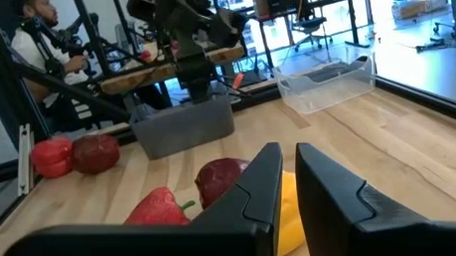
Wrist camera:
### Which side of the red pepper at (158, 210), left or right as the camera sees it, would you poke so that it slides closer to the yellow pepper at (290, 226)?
Left.

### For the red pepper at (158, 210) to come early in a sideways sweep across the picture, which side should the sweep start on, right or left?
Left.

